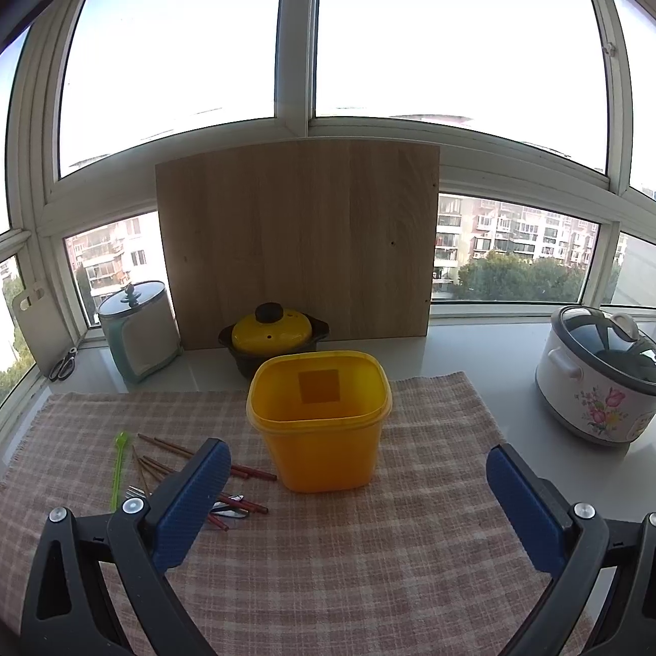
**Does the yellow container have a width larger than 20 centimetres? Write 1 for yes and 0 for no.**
0

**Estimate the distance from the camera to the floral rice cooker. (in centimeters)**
About 33.8 centimetres from the camera.

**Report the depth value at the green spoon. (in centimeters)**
The depth is 39.7 centimetres.

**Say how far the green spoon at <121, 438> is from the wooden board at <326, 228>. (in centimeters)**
The distance is about 52.6 centimetres.

